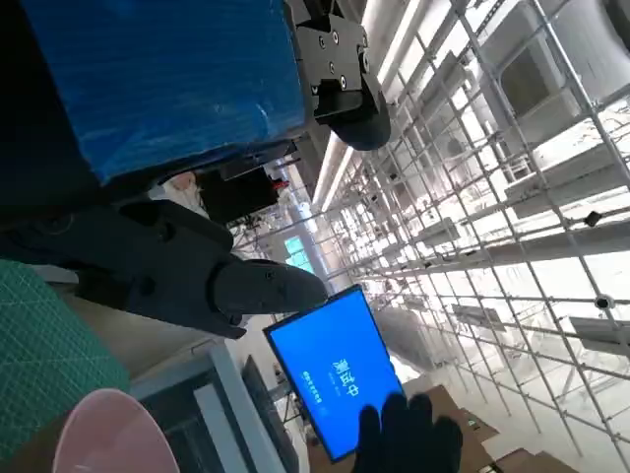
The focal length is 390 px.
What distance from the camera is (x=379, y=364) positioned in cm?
128.7

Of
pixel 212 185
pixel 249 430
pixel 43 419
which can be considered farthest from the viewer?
pixel 212 185

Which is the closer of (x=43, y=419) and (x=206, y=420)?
(x=43, y=419)

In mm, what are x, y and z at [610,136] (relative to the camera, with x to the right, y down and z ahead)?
(1803, -622, 2319)

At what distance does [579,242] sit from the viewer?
9.185 ft

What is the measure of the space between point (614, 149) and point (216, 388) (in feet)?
8.512

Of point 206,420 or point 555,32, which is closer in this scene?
point 206,420

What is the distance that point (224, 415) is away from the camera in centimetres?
107.4

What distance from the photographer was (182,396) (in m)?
1.157

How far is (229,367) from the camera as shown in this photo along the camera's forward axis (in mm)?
1076

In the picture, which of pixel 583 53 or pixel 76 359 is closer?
pixel 76 359

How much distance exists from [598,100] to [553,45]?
43.9 centimetres

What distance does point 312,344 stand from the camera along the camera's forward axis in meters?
1.231

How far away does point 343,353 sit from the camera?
1.256m

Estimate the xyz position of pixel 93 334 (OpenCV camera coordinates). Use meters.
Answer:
(-0.284, 0.123, 0.493)

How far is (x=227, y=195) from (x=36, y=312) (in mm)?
1575

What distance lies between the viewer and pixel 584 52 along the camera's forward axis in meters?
2.277

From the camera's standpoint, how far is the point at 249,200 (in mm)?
1972

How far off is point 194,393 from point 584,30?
9.112 ft

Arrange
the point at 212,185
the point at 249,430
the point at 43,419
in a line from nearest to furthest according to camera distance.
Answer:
the point at 43,419 → the point at 249,430 → the point at 212,185

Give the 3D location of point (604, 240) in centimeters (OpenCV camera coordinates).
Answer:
(194.8, 1.3, 255.6)

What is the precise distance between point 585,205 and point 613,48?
3.514 feet

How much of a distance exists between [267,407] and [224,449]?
184 millimetres
